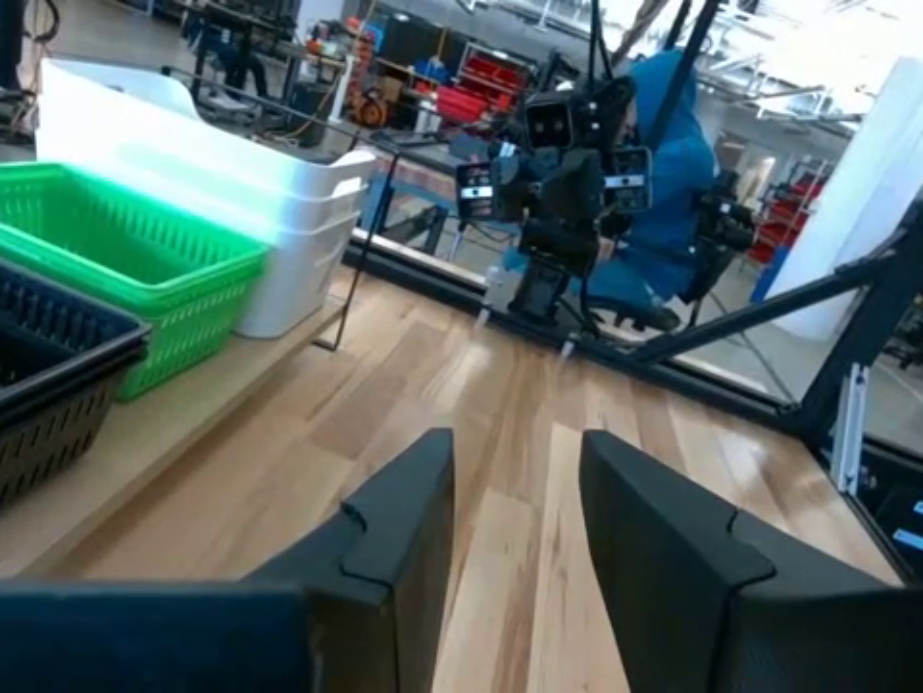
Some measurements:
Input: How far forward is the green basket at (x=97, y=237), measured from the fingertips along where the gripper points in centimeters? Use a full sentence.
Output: The approach depth from the fingertips to the green basket is about 29.6 centimeters.
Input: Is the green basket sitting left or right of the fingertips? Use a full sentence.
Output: From the hand's current position, the green basket is to the left.
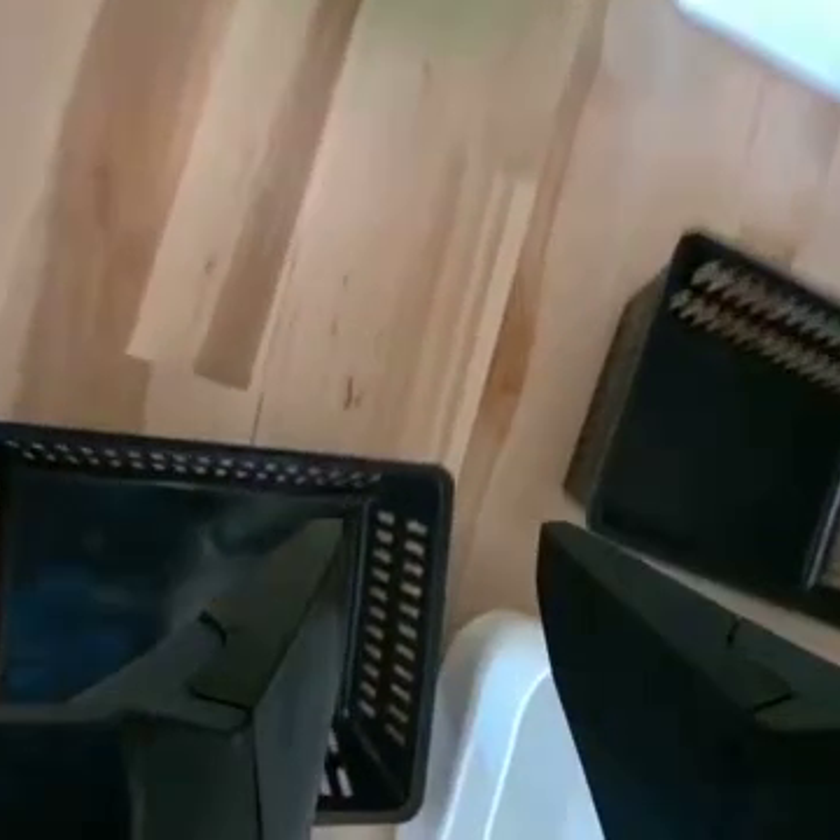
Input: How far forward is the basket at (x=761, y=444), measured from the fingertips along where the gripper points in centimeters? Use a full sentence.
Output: The approach depth from the fingertips to the basket at (x=761, y=444) is about 21.1 centimeters.
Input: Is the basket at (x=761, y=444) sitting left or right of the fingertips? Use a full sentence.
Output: From the hand's current position, the basket at (x=761, y=444) is to the right.
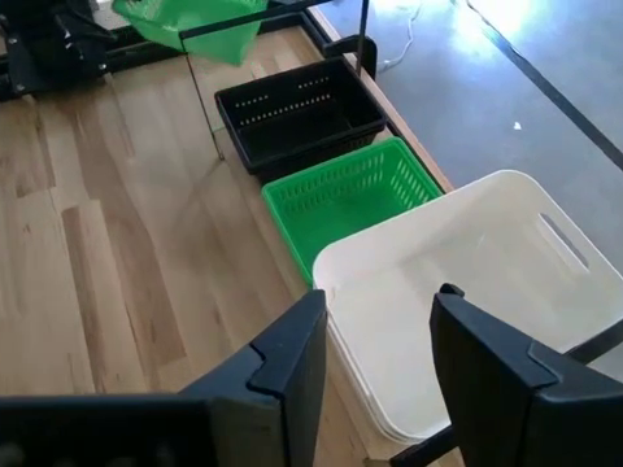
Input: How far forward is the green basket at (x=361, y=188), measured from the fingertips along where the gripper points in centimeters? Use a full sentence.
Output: The approach depth from the fingertips to the green basket at (x=361, y=188) is about 35.5 centimeters.
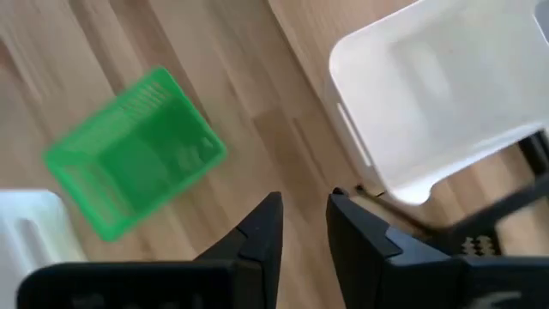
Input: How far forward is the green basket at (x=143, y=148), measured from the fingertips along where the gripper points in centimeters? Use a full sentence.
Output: The approach depth from the fingertips to the green basket is about 21.7 centimeters.
